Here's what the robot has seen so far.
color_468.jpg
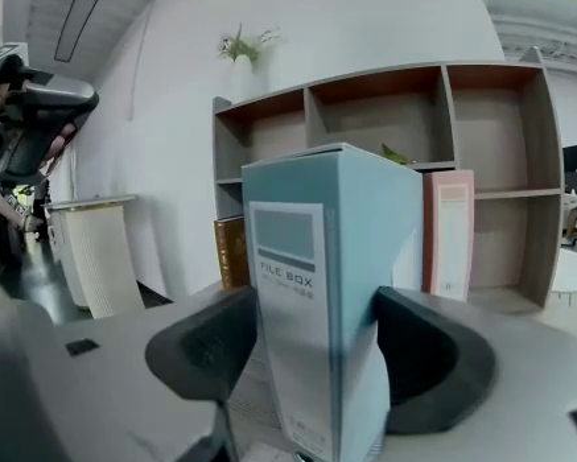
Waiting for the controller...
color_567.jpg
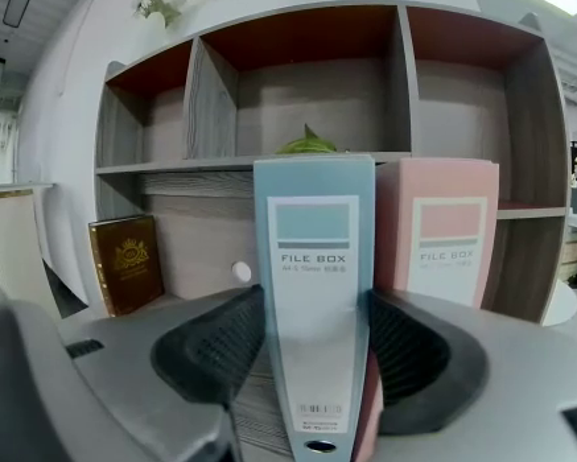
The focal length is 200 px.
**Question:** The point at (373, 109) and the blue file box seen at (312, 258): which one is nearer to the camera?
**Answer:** blue file box seen at (312, 258)

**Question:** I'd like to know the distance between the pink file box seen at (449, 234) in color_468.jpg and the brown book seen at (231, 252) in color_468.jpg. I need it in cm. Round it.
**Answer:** 53

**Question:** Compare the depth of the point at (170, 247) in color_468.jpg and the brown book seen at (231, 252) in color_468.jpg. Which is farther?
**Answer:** point at (170, 247) in color_468.jpg

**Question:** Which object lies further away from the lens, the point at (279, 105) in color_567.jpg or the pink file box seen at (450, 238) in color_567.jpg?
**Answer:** point at (279, 105) in color_567.jpg

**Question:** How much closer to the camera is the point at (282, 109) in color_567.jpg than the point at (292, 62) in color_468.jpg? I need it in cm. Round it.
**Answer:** 18

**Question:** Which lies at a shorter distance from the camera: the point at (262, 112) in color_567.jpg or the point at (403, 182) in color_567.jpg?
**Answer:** point at (403, 182) in color_567.jpg

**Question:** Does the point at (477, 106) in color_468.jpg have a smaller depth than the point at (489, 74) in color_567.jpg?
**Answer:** No

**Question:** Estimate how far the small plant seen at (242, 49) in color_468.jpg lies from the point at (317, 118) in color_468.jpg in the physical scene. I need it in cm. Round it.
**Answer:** 39

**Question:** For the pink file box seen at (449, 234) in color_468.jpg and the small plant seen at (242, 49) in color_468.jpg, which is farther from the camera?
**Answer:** small plant

